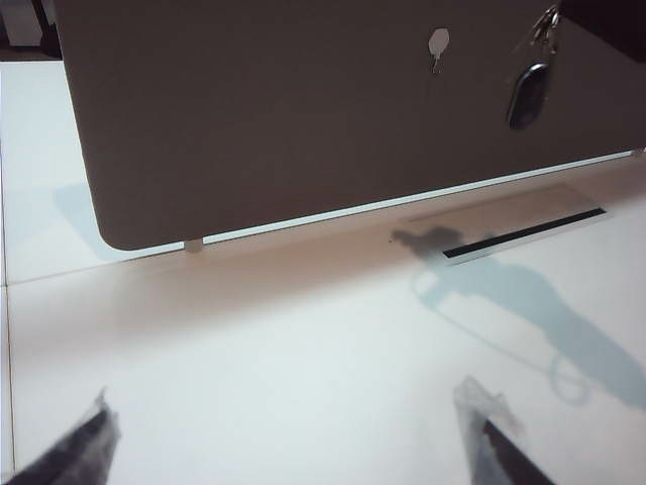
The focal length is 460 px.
quick q: pixel <224, 450> farther from cam than pixel <133, 218>?
[a] No
[b] Yes
Answer: [a] No
quick q: pixel <371, 396> farther from cam than pixel <483, 271>?
[a] No
[b] Yes
Answer: [a] No
i need the depth for pixel <499, 366>
[a] 89.8 cm
[b] 15.9 cm
[c] 50.5 cm
[d] 28.4 cm
Answer: [c] 50.5 cm
Can you tell how far pixel <192, 269> is from the camera?
[a] 55.9 cm
[b] 140.1 cm
[c] 88.5 cm
[d] 35.3 cm
Answer: [a] 55.9 cm
What's the range from the camera to pixel <258, 330>?
[a] 73.1 cm
[b] 107.2 cm
[c] 49.8 cm
[d] 157.2 cm
Answer: [c] 49.8 cm
Between pixel <192, 269> and pixel <133, 218>, what's the distance?
[a] 9.2 cm
[b] 17.2 cm
Answer: [a] 9.2 cm
